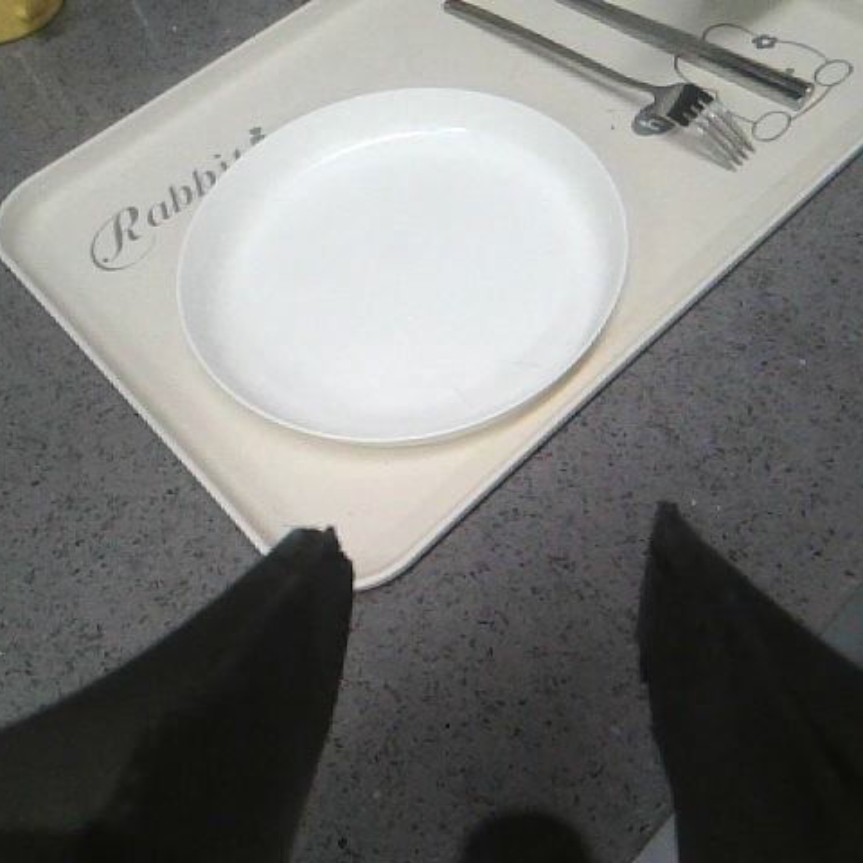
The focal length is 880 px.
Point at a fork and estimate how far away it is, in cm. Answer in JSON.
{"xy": [684, 106], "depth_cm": 40.9}
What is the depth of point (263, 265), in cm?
38.2
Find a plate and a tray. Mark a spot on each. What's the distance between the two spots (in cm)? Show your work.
Plate: at (405, 265), depth ≈ 37.6 cm
Tray: at (88, 232), depth ≈ 40.6 cm
Offset across the image ≈ 14.9 cm
Depth offset = 40.6 - 37.6 = 3.0 cm
Total distance = √(offset across the image² + depth offset²) = √(14.9² + 3.0²) = 15.2 cm
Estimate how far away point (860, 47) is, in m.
0.424
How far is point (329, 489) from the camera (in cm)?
32.6
